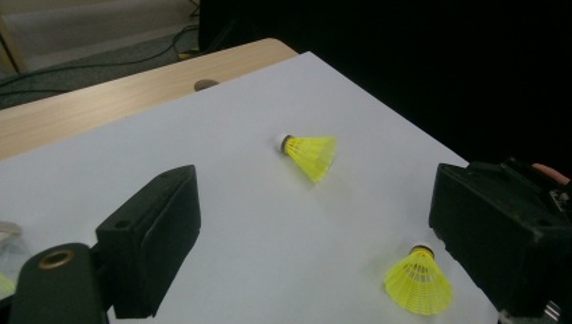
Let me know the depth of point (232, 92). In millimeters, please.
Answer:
478 millimeters.
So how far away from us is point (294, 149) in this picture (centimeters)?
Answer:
39.4 centimeters.
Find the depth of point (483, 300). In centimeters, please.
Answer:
35.2 centimeters.
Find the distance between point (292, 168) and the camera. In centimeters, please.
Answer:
40.8 centimeters.
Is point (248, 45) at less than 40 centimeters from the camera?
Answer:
No.
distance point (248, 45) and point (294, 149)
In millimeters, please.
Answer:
340 millimeters.
